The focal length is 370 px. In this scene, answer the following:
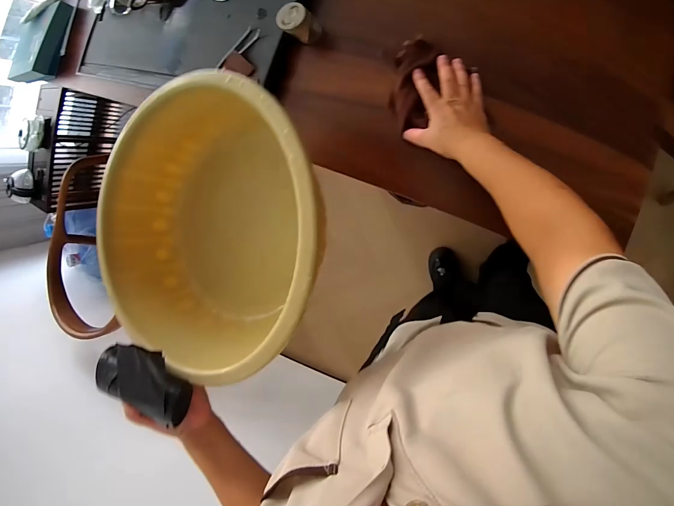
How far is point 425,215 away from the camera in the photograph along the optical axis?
4.499 feet

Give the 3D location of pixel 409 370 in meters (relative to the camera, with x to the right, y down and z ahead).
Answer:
(0.061, 0.102, 0.303)

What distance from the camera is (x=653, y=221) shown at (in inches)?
38.28

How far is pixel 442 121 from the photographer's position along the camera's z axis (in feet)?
1.593

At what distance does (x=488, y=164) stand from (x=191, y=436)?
0.498 meters

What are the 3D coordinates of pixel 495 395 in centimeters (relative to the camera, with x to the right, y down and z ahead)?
(10.1, 9.4, 21.4)

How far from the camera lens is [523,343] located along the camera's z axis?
25.2cm

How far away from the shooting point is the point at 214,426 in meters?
0.415

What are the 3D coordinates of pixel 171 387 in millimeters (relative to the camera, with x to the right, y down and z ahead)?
(-178, 141, 347)

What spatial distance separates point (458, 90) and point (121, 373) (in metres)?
0.574

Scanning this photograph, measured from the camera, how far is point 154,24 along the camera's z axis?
0.712 m

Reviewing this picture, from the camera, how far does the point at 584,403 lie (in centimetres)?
15.7

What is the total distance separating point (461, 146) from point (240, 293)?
37.7 centimetres

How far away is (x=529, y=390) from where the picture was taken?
0.199 m

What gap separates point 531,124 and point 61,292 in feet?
5.422

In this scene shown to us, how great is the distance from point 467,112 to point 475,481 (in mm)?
471

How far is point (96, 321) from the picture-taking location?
3.955 ft
